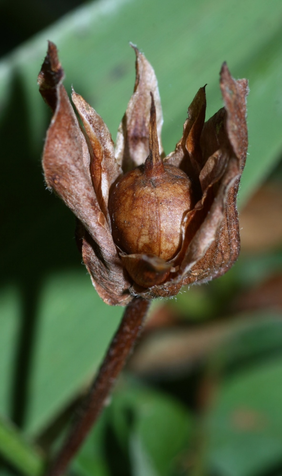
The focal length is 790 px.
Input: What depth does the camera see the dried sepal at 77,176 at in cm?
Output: About 4.6 centimetres.
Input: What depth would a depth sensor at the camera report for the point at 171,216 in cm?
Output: Roughly 4.8 centimetres from the viewpoint.
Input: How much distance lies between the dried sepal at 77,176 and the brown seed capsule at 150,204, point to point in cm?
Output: ~0.5 centimetres
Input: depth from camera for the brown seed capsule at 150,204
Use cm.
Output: Its depth is about 4.7 centimetres.
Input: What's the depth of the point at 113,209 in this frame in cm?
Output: The depth is 4.9 centimetres.
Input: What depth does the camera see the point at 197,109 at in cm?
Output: The depth is 5.0 centimetres.
